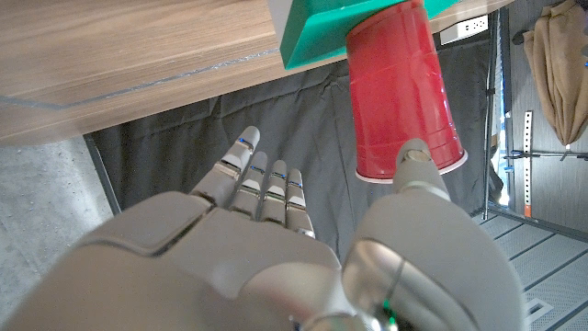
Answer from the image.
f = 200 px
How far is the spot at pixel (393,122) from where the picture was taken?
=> 0.165 metres or so.
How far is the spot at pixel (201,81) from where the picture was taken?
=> 0.447 metres or so.
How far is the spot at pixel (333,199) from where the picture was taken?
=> 0.814 metres or so.
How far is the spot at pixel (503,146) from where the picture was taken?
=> 1.824 metres or so.
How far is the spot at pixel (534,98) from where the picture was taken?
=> 1.552 metres or so.
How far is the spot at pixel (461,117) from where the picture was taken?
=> 0.933 metres or so.
